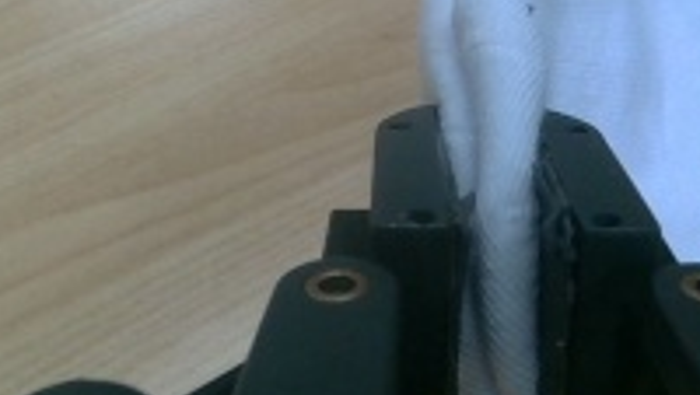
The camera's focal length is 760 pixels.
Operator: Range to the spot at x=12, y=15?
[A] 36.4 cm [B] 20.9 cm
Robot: B
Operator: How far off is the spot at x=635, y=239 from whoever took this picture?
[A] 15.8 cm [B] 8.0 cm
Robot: B
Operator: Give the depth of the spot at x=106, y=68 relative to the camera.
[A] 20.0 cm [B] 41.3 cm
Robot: A
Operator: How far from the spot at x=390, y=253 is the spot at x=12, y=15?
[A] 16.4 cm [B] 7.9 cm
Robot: A
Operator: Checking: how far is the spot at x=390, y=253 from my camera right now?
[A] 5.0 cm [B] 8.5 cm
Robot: B
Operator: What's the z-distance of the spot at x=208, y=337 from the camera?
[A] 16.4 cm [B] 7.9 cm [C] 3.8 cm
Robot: A
